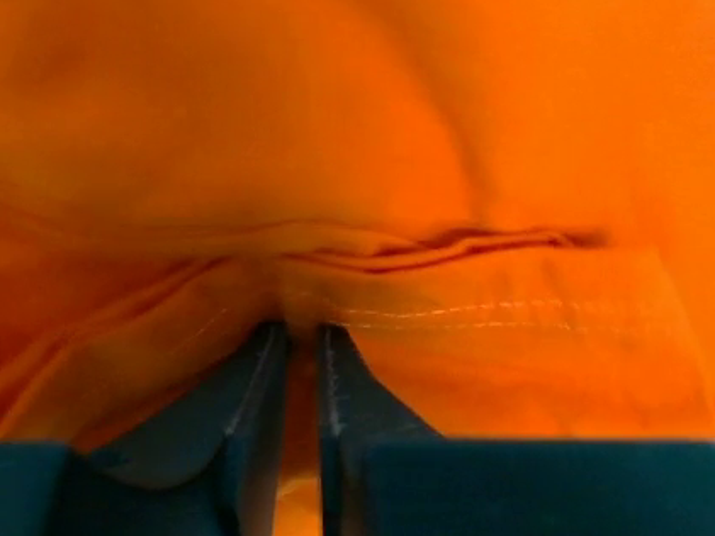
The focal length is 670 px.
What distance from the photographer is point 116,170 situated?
0.114 metres

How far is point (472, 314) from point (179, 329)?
0.196 feet

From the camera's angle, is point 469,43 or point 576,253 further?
point 576,253

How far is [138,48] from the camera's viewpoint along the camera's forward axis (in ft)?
0.356

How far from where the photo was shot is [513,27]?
4.59 inches

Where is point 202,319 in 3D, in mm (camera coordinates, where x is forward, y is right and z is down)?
(129, -30, 10)

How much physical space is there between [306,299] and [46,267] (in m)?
0.050

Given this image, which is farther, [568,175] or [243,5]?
[568,175]

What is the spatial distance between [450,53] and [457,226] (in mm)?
34

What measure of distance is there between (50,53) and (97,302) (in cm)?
4.7

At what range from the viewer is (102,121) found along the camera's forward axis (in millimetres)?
111

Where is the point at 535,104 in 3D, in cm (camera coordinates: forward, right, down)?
(12.4, 3.3, -3.0)

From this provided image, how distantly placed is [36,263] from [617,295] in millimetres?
119

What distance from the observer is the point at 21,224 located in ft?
0.390

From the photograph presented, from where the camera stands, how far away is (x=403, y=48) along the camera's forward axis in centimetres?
11.7

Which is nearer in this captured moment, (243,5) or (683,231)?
(243,5)

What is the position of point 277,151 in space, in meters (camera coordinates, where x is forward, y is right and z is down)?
(0.119, -0.014, -0.021)

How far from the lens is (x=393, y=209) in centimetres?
12.9

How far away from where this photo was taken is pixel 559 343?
0.146 m

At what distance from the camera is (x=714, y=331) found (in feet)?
0.507

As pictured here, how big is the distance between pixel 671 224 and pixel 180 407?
10.7 cm
